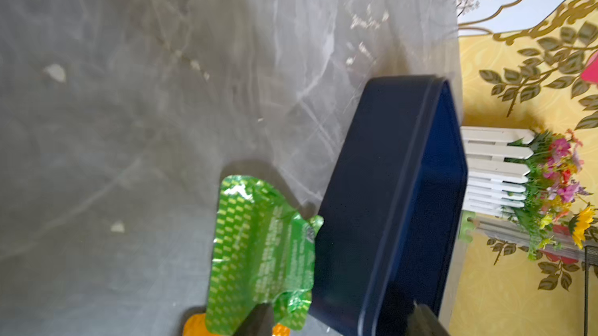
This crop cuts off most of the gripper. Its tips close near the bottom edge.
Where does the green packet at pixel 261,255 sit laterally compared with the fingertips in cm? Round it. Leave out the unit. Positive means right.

-3

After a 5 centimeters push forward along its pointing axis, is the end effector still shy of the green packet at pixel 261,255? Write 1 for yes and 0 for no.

0

